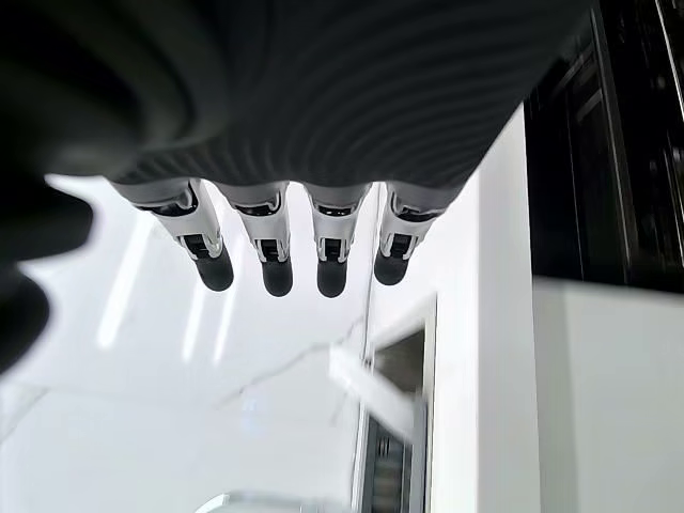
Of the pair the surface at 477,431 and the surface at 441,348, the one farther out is the surface at 441,348.
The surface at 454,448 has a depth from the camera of 11 inches.
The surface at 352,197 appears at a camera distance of 4 inches.
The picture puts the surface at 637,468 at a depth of 11 inches.
